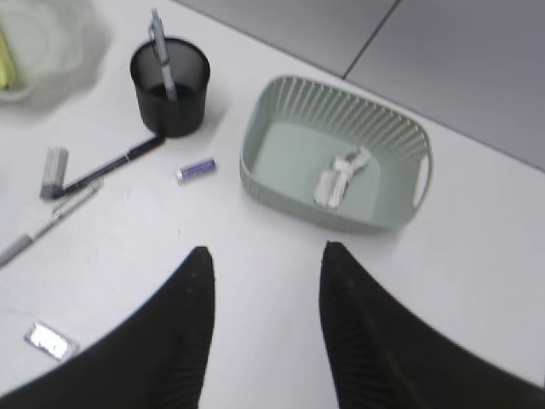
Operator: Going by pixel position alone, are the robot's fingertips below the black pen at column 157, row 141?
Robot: yes
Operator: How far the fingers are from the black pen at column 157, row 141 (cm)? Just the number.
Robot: 42.4
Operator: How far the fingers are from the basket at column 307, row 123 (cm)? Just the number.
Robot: 44.8
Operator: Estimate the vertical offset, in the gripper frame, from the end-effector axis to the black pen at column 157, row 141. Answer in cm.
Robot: down: 8.6
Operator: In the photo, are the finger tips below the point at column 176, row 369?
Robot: no
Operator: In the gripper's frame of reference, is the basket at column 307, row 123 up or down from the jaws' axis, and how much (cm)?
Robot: down: 7.6
